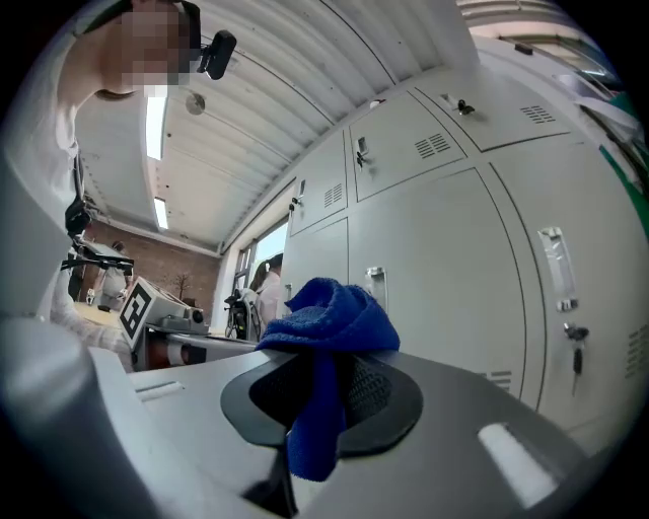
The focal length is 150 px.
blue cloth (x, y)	(x=327, y=330)
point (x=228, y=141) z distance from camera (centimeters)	135.2
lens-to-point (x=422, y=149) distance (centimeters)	26.6
